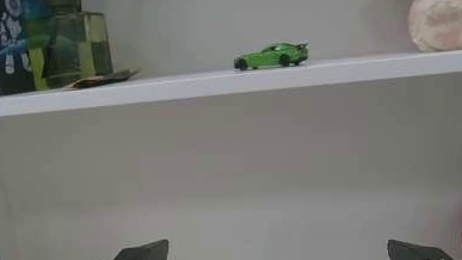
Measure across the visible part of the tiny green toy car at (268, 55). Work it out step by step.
Real span ≈ 7.7 cm
Edges: (236, 59), (307, 52)
Span in pixels = sqrt((307 - 236)^2 + (59 - 52)^2) = 71 px
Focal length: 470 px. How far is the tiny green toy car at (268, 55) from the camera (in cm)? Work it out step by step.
Depth = focal length * real span / span in pixels = 470 * 7.7 / 71 = 51.0 cm
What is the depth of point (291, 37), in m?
0.672
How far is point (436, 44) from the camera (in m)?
0.469
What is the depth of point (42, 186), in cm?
76.6
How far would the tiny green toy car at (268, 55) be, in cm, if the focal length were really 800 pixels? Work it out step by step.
Depth = focal length * real span / span in pixels = 800 * 7.7 / 71 = 86.8 cm
